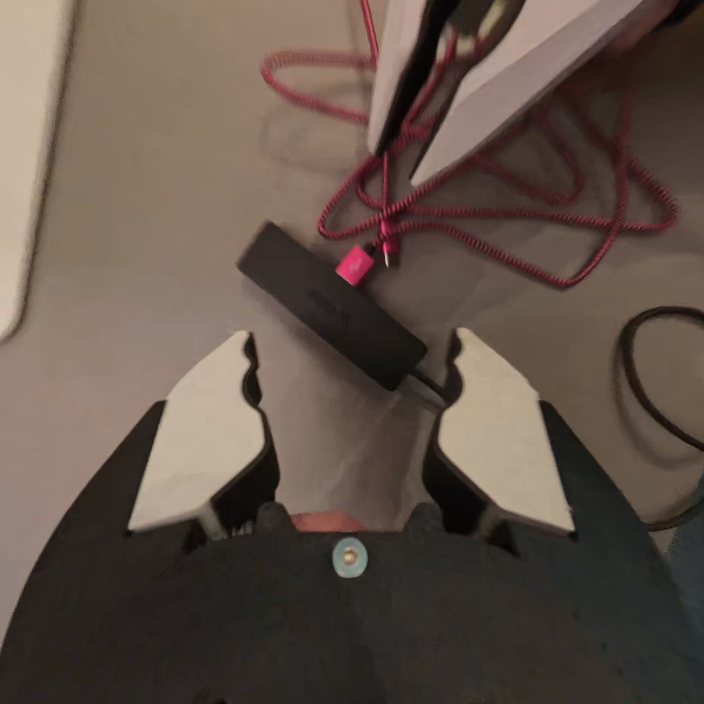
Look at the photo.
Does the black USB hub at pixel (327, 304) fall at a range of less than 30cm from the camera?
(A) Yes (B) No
(A) Yes
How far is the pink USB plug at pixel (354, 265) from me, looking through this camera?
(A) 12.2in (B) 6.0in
(B) 6.0in
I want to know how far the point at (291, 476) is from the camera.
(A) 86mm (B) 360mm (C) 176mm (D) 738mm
(C) 176mm
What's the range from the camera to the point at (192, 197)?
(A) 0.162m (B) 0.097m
(A) 0.162m
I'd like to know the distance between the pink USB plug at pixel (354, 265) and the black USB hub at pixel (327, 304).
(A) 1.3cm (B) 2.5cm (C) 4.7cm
(B) 2.5cm
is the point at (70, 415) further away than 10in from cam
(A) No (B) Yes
(A) No
